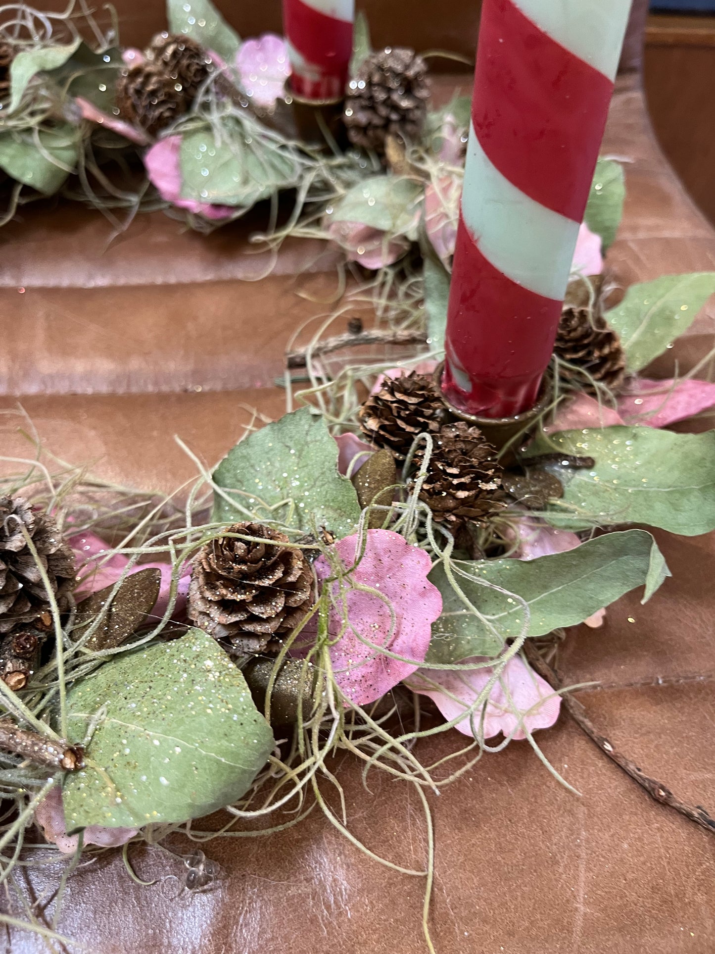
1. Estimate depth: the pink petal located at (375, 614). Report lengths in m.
0.199 m
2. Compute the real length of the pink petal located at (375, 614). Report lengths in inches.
1.4 in
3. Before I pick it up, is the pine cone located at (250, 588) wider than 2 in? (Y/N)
N
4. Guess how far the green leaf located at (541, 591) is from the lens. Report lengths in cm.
20.6 cm
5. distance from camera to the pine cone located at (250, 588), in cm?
19.3 cm
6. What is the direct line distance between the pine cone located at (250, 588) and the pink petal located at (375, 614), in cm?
2.8 cm
